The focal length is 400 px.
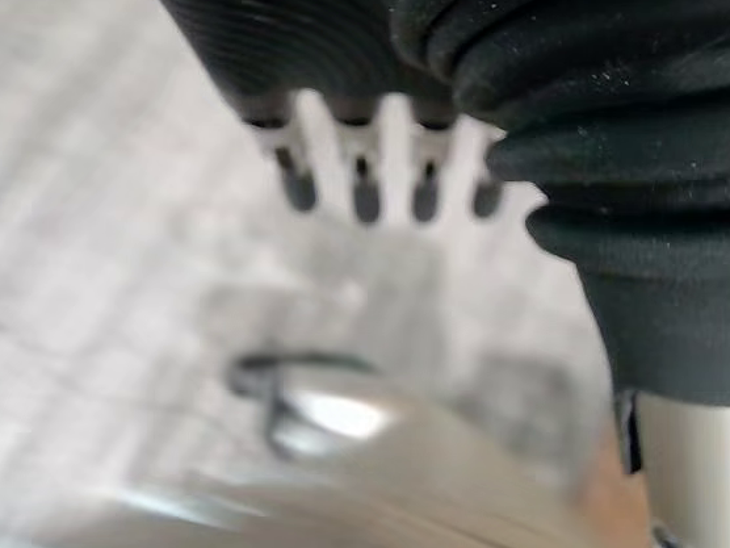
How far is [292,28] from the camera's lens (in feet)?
0.263

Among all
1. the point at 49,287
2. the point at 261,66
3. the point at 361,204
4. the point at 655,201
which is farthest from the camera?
the point at 49,287

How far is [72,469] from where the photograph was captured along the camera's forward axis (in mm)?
451

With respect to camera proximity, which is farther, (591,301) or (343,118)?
(343,118)

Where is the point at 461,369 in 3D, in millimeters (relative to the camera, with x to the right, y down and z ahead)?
(141, 139, 565)

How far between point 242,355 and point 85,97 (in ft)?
1.240

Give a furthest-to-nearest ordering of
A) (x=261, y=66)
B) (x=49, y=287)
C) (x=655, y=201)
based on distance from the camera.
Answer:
(x=49, y=287)
(x=261, y=66)
(x=655, y=201)

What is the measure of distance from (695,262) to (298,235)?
517 mm

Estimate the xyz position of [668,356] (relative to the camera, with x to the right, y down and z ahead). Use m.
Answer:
(0.055, 0.015, 0.070)

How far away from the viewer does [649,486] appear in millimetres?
92

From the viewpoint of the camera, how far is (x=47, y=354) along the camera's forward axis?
470 mm

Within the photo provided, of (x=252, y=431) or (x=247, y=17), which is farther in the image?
(x=252, y=431)

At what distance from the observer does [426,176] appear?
0.163m

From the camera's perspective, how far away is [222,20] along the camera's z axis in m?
0.078

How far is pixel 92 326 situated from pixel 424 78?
1.734 ft

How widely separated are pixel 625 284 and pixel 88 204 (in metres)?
0.590

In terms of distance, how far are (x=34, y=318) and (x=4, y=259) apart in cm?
7.7

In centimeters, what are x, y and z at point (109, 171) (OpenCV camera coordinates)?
(-31.8, -12.7, 52.0)

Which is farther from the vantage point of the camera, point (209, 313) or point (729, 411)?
point (209, 313)

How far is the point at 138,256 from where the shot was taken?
511 millimetres

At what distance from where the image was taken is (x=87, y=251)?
49.9 centimetres

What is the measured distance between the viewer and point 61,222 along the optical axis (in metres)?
0.499

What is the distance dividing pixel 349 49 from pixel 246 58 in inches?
0.87
